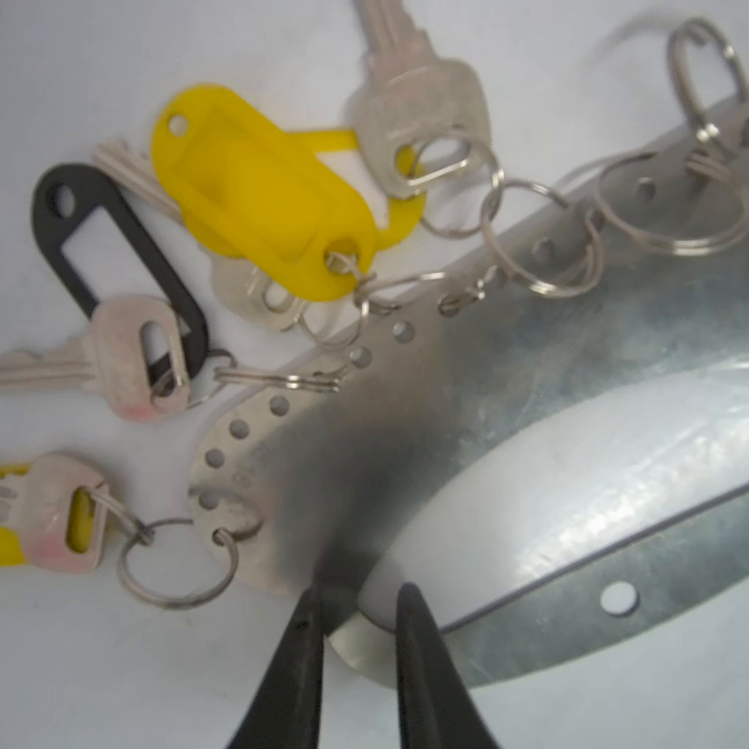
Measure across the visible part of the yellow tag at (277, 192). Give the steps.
True size: about 5.0 cm
Edge pixels: (155, 128), (381, 246)
Size in the image = sqrt((381 - 155)^2 + (246 - 128)^2) = 255 px
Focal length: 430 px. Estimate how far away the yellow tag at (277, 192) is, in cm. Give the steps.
Depth = focal length * true size / size in the image = 430 * 5.0 / 255 = 8.4 cm
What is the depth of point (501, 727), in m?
0.100
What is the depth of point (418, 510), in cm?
9.4
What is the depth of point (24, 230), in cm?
9.3
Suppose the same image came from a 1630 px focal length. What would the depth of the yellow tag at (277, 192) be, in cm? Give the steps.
Depth = focal length * true size / size in the image = 1630 * 5.0 / 255 = 32.0 cm
